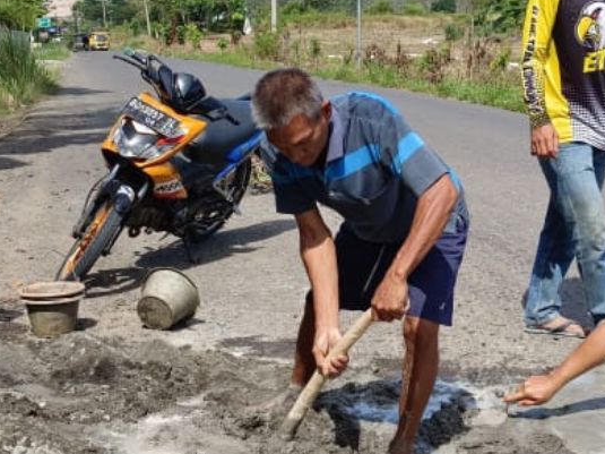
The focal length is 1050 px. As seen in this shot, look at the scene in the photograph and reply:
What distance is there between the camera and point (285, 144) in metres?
3.29

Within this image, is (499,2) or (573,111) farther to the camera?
(499,2)

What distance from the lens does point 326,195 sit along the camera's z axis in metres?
3.62

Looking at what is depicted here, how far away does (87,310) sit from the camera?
591 centimetres

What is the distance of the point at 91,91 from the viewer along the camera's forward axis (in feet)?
73.2

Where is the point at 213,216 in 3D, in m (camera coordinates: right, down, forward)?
(-0.59, -0.07, 6.97)

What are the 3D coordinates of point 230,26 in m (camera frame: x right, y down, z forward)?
(-4.09, -11.30, 58.83)

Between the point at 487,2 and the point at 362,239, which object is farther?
the point at 487,2

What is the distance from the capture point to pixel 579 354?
151 inches

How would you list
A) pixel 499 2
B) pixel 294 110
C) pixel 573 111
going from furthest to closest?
pixel 499 2
pixel 573 111
pixel 294 110

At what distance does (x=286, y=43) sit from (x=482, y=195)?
29395mm

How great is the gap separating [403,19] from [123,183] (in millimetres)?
54177

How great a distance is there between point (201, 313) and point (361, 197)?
8.13ft

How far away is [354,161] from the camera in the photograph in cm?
346

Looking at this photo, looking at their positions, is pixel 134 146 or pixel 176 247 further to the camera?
pixel 176 247

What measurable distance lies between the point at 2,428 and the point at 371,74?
22659 millimetres

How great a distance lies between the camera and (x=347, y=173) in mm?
3475

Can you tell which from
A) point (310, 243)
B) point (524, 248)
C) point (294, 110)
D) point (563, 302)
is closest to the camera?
point (294, 110)

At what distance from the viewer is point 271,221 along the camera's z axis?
831cm

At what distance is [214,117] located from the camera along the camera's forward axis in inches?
262

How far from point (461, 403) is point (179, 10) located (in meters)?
57.4

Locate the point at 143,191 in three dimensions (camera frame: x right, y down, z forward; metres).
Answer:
(-0.95, -0.21, 6.24)

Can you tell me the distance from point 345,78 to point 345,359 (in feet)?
78.4
